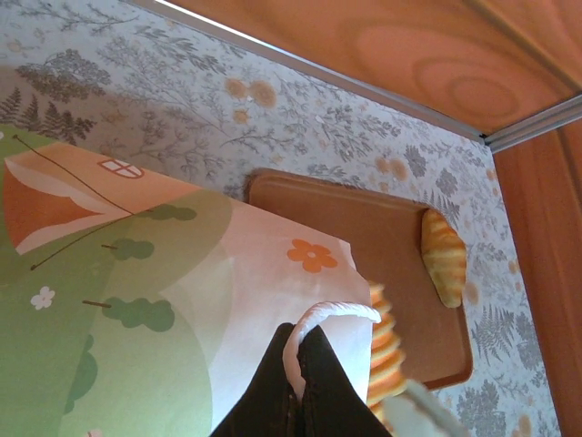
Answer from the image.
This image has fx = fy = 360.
Q1. In terms of distance to the camera, which is greater: the surface at 564,325 or the brown tray at pixel 364,228?
A1. surface at 564,325

Q2. Would you say the croissant at pixel 443,258 is behind the surface at 117,54, depth-wise, from the camera's view? True or false?
A2. true

Q3. What's the distance to the surface at 211,56 from the camera position (centimetres)?
A3. 43.5

Q4. Depth estimate for the surface at 525,232, please. In centimetres, please.
A4. 77.9

Q5. Need to know if the surface at 561,88 is further from the camera than the surface at 270,70. True or false?
A5. true

Q6. If I'm looking through this camera, how far away is the surface at 186,25 (centimetres)?
A6. 43.1

Q7. What's the spatial distance between the croissant at pixel 443,258 and the brown tray at pixel 364,228 (centimetres)?
A7. 13.3

